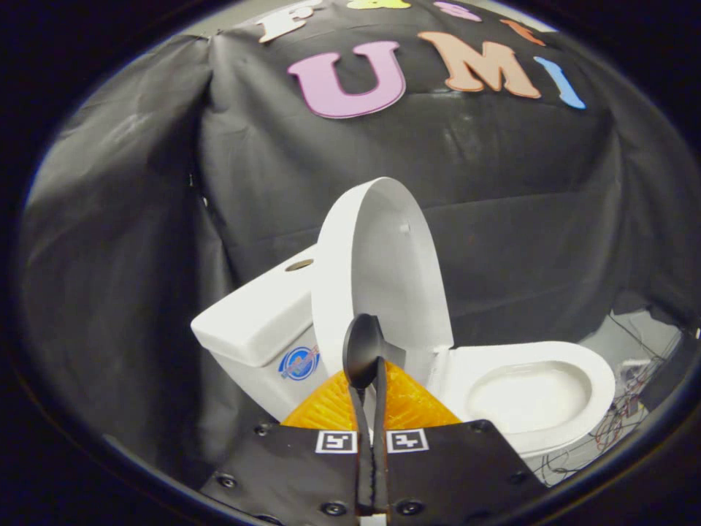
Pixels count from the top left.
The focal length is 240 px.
**Question:** What depth would a depth sensor at the camera report for the spot at 288,241? Report lengths in meters. No need to be exact.
**Answer:** Somewhere near 0.63 metres.

**Question:** How far away from the viewer does the spot at 556,225 sit? Report lengths in meters. No need to be exact.
**Answer:** Its depth is about 0.54 metres.

**Question:** How far are the spot at 242,294 and the spot at 174,272 from each other? Report lengths in meters. No need to be exact.
**Answer:** About 0.29 metres, straight-line.

**Question:** Looking at this photo, what's the depth of the spot at 506,126? Report lengths in meters. No need to be exact.
**Answer:** Approximately 0.45 metres.

